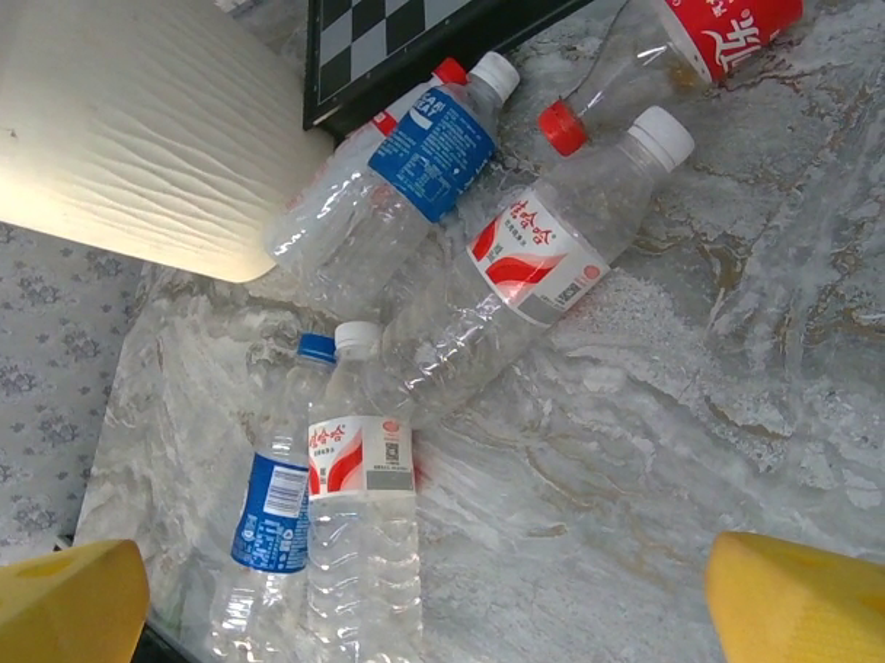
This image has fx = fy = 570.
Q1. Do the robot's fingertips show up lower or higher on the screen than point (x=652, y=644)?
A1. higher

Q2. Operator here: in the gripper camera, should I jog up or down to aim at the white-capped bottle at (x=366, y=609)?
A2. down

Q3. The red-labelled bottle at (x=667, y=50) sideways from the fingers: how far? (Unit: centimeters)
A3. right: 12.6

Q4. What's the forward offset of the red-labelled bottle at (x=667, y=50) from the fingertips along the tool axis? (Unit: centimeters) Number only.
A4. 25.5

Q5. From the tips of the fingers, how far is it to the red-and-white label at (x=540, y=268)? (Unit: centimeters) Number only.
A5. 22.3

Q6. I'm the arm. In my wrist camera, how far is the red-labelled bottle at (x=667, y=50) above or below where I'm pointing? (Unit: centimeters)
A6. up: 8.8

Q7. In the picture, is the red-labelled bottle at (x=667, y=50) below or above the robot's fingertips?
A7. above

